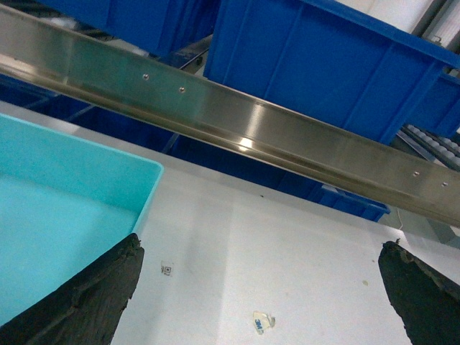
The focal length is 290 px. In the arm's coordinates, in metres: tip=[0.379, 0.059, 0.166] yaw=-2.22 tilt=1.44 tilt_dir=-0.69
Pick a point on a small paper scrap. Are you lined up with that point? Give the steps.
Small paper scrap: pixel (264, 321)
Where the gripper would land if lowered straight down: below the picture
Error right in the picture ≈ 0.114 m
Error up in the picture ≈ 0.111 m
Picture right, in the arm's axes = (cos(yaw), sin(yaw)) = (cos(-2.22), sin(-2.22)) = (-0.605, -0.797)
Picture up, in the arm's axes = (-sin(yaw), cos(yaw)) = (0.797, -0.605)
Move = error right × picture right + error up × picture up = 0.114 × (-0.605, -0.797) + 0.111 × (0.797, -0.605) = (0.019, -0.158) m
New position = tip + move = (0.379, 0.059) + (0.019, -0.158) = (0.398, -0.099) m
Length of the move = √(0.019² + (-0.158)²) = 0.159 m
Lined up (within 0.02 m)? 0.159 ≥ 0.02, so no
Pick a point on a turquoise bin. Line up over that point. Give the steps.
Turquoise bin: pixel (75, 194)
Where the gripper would land if lowered straight down: below the picture
Error right in the picture ≈ -0.169 m
Error up in the picture ≈ 0.241 m
Picture right, in the arm's axes = (cos(yaw), sin(yaw)) = (cos(-2.22), sin(-2.22)) = (-0.605, -0.797)
Picture up, in the arm's axes = (-sin(yaw), cos(yaw)) = (0.797, -0.605)
Move = error right × picture right + error up × picture up = -0.169 × (-0.605, -0.797) + 0.241 × (0.797, -0.605) = (0.294, -0.011) m
New position = tip + move = (0.379, 0.059) + (0.294, -0.011) = (0.673, 0.048) m
Length of the move = √(0.294² + (-0.011)²) = 0.294 m
Lined up before moving (within 0.02 m)? 0.294 ≥ 0.02, so no
